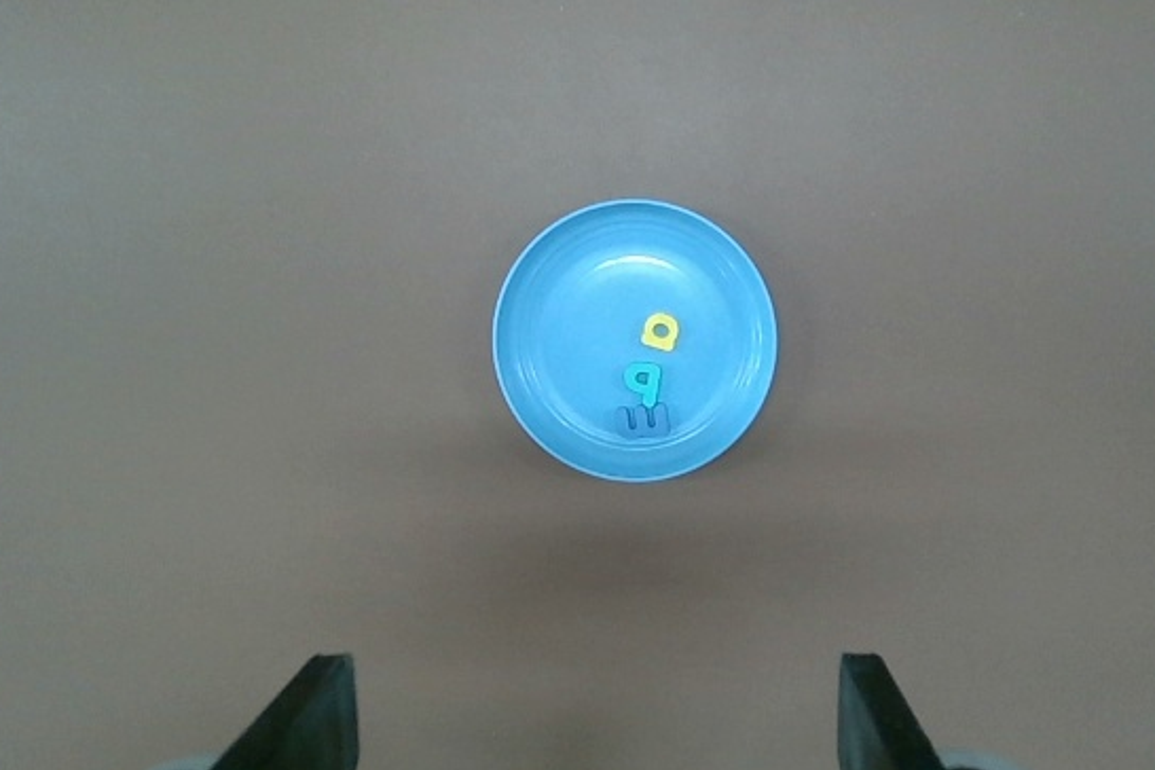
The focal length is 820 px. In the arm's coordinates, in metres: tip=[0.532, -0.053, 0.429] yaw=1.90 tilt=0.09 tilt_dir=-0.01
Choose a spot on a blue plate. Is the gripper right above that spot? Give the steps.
Blue plate: pixel (572, 301)
Where the gripper would land: (654, 349)
Gap right in the image ≈ -0.058 m
Gap up in the image ≈ 0.035 m
Image right, in the arm's axes = (cos(yaw), sin(yaw)) = (cos(1.90), sin(1.90)) = (-0.323, 0.946)
Image up, in the arm's axes = (-sin(yaw), cos(yaw)) = (-0.946, -0.323)
Move = gap right × image right + gap up × image up = -0.058 × (-0.323, 0.946) + 0.035 × (-0.946, -0.323) = (-0.014, -0.066) m
Goal = tip + move = (0.532, -0.053) + (-0.014, -0.066) = (0.518, -0.119) m
Length of the move = √((-0.014)² + (-0.066)²) = 0.067 m
Lined up (within 0.02 m)? 0.067 ≥ 0.02, so no
